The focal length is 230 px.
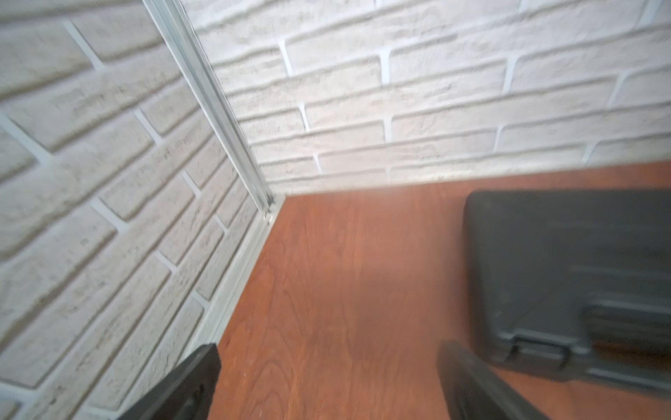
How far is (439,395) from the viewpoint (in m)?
0.227

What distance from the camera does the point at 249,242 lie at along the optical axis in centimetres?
47.6

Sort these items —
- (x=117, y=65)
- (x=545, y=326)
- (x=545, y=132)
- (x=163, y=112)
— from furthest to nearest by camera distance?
(x=545, y=132) > (x=163, y=112) > (x=117, y=65) > (x=545, y=326)

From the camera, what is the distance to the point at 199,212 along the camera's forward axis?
404 mm

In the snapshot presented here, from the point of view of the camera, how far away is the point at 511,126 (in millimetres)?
379

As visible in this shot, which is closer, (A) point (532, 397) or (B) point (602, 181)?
(A) point (532, 397)

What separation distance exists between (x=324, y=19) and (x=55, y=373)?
0.501 m

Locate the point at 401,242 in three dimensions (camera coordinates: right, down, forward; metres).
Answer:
(0.110, 0.037, 0.364)

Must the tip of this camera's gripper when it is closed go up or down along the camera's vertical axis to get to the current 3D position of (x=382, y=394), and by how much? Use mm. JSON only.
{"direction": "down", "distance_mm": 120}

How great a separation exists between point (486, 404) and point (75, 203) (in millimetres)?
372

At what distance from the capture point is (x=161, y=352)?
330 millimetres

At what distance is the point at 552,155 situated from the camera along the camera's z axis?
1.286ft

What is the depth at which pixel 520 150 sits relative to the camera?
398 mm

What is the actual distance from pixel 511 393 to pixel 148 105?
17.32 inches

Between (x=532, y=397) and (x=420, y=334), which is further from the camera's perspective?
(x=420, y=334)

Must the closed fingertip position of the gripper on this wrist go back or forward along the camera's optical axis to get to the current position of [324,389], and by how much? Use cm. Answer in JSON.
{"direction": "forward", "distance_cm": 16.3}

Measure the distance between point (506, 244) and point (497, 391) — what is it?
225 millimetres

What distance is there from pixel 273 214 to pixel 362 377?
1.116 ft

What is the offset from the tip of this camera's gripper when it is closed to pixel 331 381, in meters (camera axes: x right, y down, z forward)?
(0.001, 0.120, 0.166)

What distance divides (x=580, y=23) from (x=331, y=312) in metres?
0.468

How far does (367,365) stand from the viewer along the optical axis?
0.261 meters

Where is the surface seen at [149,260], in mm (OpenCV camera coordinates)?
(-248, 56, 322)

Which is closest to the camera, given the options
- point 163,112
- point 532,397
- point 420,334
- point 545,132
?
point 532,397

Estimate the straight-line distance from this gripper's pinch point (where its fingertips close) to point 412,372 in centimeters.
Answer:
20.1

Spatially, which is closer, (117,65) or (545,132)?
(117,65)

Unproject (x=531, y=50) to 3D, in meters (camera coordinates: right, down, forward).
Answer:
(0.272, -0.211, 0.319)

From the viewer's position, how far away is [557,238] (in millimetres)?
235
